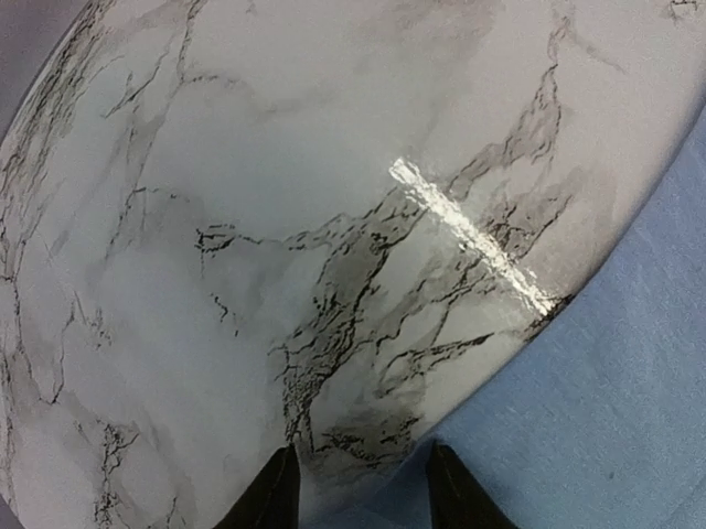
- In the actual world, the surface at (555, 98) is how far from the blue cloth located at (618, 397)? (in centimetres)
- 8.8 centimetres
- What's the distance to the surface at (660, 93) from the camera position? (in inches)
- 3.3 inches
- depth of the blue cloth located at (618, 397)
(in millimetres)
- 86 millimetres
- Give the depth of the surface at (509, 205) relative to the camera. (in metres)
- 0.092 metres
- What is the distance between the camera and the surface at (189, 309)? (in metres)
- 0.106 metres
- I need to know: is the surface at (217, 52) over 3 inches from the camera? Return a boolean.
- True
